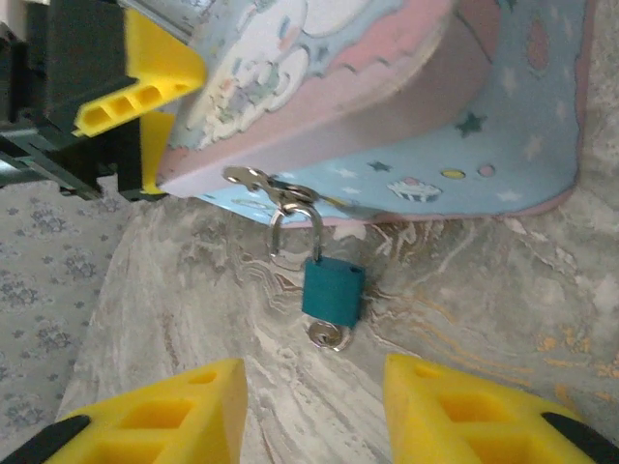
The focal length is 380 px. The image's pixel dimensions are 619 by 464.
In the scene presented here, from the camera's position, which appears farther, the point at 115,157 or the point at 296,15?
the point at 115,157

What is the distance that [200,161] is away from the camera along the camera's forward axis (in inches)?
5.82

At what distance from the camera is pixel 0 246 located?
21.95 inches

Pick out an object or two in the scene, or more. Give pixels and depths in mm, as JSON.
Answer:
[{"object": "tin", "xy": [415, 105], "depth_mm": 74}, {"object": "metal hasp", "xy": [253, 182], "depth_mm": 140}, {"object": "padlock", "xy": [331, 293], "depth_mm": 147}, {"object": "worktop", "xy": [464, 290], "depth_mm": 127}]

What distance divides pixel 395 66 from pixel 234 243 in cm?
21.5

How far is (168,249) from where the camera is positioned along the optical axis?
1.261 feet

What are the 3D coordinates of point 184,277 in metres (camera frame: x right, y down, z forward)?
(-0.110, 0.039, 0.327)

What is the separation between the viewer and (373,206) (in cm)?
14.2

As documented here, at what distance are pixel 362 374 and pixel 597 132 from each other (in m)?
0.114

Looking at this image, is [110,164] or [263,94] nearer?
[263,94]

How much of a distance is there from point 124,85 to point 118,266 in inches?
17.20

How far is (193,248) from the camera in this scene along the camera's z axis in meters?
0.330

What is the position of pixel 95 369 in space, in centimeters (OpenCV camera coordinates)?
(-26.4, 16.8, 45.7)

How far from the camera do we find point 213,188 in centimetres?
16.4

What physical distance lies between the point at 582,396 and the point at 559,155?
0.204 ft

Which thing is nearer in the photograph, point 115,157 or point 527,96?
point 527,96

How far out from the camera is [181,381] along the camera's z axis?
79mm

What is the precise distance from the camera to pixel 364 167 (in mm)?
107
